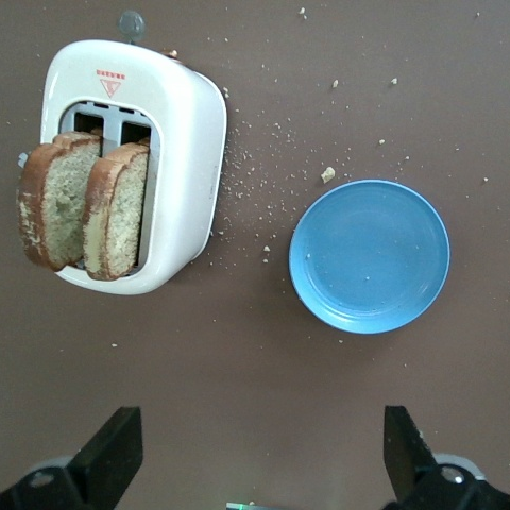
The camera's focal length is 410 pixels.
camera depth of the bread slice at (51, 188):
0.30 meters.
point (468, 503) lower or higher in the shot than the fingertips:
Lower.
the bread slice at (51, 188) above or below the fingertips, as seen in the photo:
Above.
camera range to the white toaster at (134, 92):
0.34 meters.
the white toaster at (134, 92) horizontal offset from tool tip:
Left: 0.12 meters.
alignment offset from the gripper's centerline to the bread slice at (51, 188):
Left: 0.17 meters, up: 0.10 meters.
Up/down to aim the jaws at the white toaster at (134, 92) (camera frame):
Up.
